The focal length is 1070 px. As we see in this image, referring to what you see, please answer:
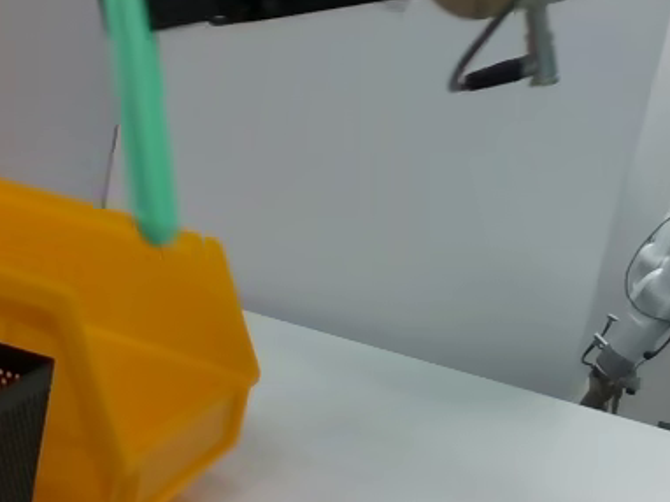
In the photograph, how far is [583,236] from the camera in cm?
80.9

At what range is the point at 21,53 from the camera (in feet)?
2.274

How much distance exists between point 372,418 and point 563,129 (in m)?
0.273

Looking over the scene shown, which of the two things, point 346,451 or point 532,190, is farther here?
point 532,190

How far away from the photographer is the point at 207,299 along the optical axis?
0.517 m

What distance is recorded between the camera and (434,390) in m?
0.749

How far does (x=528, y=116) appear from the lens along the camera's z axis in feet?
2.615

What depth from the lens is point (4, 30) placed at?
0.666m

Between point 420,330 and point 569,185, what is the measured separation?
0.527ft

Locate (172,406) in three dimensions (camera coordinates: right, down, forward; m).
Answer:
(-0.079, 0.076, 0.519)

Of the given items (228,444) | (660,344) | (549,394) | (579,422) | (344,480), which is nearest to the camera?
(228,444)

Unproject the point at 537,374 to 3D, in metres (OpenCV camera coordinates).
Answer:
(0.157, 0.096, 0.835)

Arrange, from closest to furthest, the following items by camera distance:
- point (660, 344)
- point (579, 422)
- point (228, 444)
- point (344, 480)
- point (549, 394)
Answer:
1. point (228, 444)
2. point (344, 480)
3. point (579, 422)
4. point (549, 394)
5. point (660, 344)

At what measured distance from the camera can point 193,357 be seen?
52.6cm

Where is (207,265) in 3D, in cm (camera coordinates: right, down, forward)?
(-6.1, 0.7, 51.3)

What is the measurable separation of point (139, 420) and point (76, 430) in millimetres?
126

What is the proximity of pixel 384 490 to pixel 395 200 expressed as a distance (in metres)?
0.306

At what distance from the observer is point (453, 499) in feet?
1.897

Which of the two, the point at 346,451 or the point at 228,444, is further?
the point at 346,451

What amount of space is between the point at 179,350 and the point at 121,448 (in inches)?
5.31

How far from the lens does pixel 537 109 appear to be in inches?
31.30

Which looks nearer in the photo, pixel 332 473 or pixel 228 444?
pixel 228 444

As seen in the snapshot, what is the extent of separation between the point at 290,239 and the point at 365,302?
78 mm
